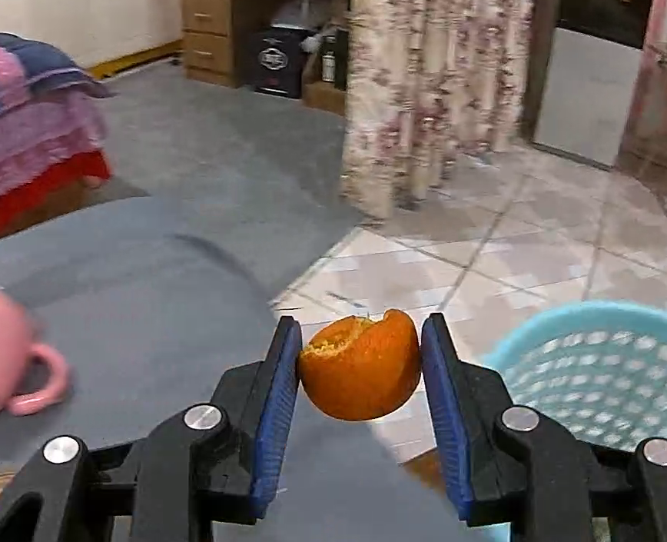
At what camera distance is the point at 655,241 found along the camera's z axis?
1.25 m

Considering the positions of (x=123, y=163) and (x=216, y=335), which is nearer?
(x=216, y=335)

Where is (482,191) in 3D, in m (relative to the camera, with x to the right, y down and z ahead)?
(0.473, -0.247, 1.448)

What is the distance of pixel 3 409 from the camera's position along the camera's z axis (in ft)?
0.83

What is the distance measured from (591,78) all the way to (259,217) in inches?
50.33

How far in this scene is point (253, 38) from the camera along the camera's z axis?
2.05 metres

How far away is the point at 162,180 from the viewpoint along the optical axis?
149.4cm

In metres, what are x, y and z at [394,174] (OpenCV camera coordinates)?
(0.153, -0.241, 1.172)

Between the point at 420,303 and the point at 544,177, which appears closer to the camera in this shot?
the point at 420,303

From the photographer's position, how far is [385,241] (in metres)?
1.24

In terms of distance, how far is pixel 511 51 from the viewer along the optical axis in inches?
51.54

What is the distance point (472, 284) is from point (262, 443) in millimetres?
1092

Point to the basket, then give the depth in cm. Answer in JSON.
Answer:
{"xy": [629, 386], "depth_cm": 35.8}

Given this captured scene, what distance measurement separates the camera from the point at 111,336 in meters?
0.31

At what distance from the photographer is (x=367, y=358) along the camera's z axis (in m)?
0.11

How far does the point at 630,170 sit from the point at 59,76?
6.561ft

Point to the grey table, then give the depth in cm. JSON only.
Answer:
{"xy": [145, 278], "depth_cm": 35.9}

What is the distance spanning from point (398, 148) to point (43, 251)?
35.87 inches

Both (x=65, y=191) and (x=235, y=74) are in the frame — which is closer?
(x=65, y=191)
